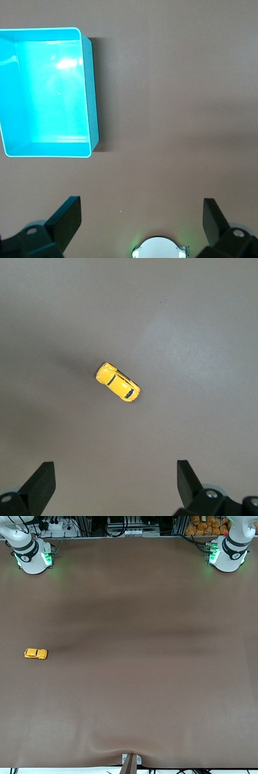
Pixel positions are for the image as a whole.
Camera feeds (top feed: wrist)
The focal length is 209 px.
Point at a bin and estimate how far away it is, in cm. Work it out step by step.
Position in the image: (3, 134)
Opposite edges: (35, 29), (46, 157)
Size in the image = √((46 - 35)² + (157 - 29)²) = 128 px
Real size ≈ 32.4 cm
Distance = focal length · real size / size in the image = 209 · 32.4 / 128 = 52.9 cm
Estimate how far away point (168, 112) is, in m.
0.616
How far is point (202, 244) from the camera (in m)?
0.726
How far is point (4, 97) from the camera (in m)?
0.571
